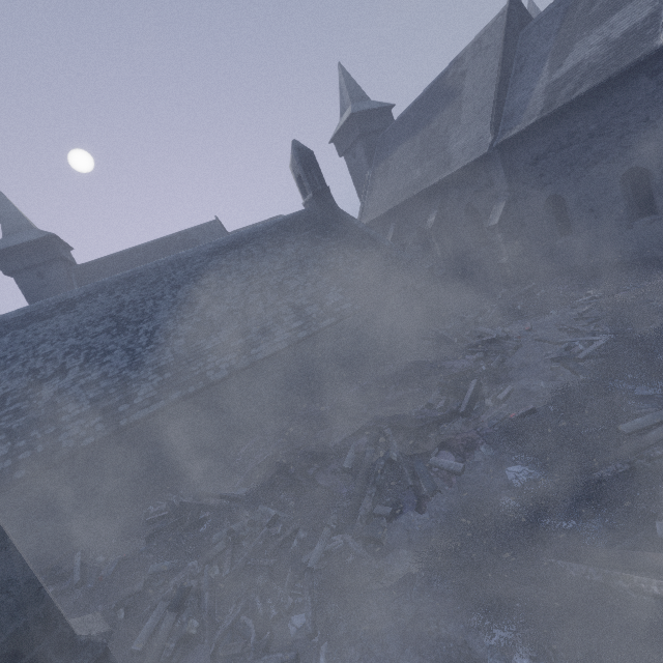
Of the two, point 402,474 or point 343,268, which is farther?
point 343,268

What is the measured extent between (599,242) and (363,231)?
11026 mm

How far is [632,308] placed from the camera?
10.2m

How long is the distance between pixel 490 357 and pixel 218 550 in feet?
32.2

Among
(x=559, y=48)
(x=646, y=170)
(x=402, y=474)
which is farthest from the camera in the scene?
(x=559, y=48)

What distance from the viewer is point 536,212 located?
15.5 meters

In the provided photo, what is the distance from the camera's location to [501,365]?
1084 cm

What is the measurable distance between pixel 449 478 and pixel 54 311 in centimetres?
1854

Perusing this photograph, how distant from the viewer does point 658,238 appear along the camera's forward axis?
12.2m

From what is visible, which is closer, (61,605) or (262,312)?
(61,605)

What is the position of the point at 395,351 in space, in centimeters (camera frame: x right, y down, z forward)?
(314, 99, 1633)

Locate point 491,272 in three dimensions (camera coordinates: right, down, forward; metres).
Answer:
(9.00, -3.29, 18.64)

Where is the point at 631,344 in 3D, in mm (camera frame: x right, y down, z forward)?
(7768, 335, 8586)

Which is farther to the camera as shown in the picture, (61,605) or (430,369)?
(430,369)

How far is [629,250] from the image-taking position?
13.1 m

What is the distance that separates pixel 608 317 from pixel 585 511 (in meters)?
8.08

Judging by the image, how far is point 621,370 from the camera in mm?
7902

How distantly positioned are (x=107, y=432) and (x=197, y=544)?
5923mm

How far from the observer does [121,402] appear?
12.4 meters

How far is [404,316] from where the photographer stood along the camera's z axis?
16531 millimetres

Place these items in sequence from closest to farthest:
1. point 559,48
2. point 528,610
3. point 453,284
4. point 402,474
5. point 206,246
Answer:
point 528,610 → point 402,474 → point 559,48 → point 206,246 → point 453,284

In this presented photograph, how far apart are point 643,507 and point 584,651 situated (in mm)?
2358

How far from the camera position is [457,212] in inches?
742
